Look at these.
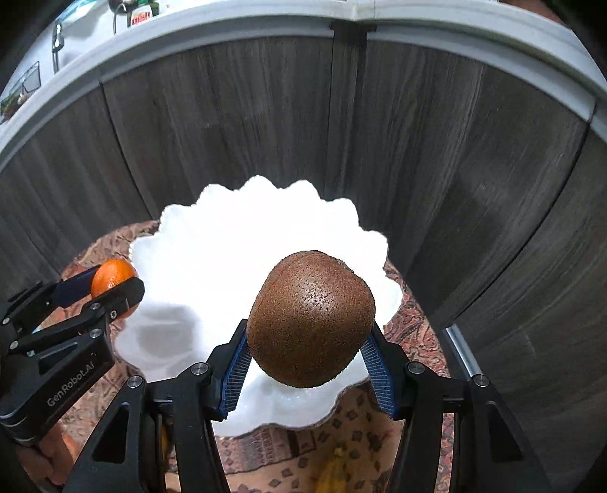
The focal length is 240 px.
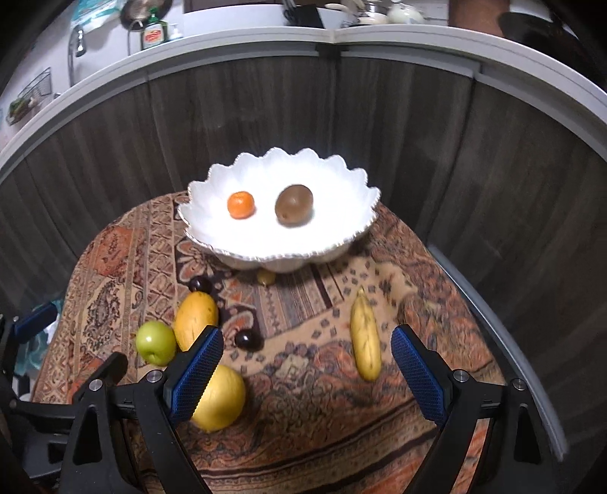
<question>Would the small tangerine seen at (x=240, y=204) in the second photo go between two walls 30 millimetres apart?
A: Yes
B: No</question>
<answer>B</answer>
